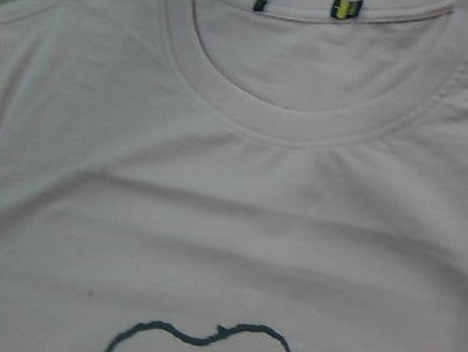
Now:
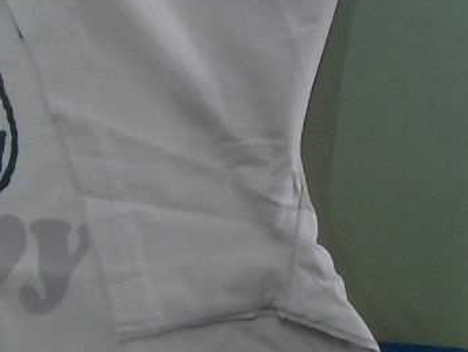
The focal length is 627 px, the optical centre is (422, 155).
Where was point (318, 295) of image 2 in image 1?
out of view
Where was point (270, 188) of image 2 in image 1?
out of view
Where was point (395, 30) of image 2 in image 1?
out of view
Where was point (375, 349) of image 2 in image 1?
out of view
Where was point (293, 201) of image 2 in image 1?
out of view
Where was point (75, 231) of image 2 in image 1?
out of view
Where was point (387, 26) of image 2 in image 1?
out of view
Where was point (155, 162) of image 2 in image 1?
out of view
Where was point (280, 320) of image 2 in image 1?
out of view
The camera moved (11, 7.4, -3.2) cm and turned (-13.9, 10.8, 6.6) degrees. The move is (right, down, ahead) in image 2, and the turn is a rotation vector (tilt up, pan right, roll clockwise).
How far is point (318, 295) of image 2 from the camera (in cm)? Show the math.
In image 1: out of view, so can't triangulate
Estimated depth ≈ 27.6 cm
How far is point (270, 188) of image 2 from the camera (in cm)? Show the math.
In image 1: out of view, so can't triangulate
Estimated depth ≈ 28.6 cm
